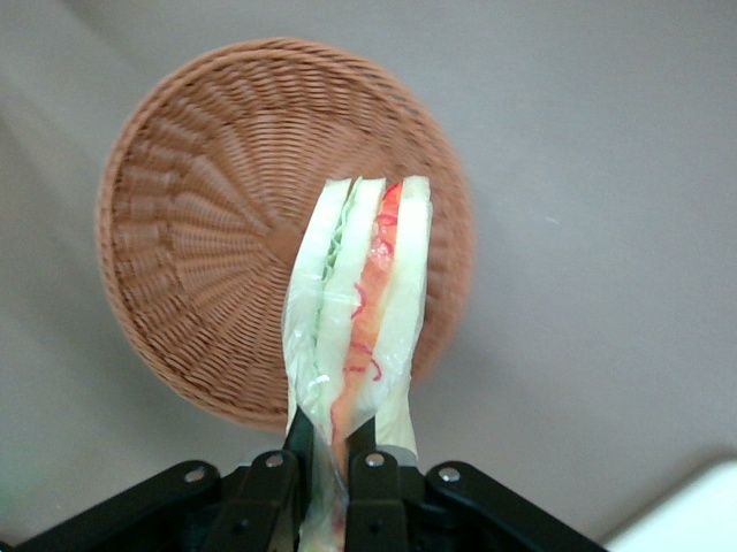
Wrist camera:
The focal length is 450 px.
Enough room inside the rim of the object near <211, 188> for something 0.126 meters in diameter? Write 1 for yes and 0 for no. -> 1
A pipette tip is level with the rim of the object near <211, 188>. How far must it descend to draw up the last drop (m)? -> 0.043 meters
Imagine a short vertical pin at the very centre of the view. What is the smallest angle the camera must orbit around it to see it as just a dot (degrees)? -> 11 degrees
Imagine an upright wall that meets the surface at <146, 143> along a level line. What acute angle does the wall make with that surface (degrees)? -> 32 degrees
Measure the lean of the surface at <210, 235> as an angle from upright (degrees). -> 88 degrees
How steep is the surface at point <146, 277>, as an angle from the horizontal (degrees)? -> 59 degrees
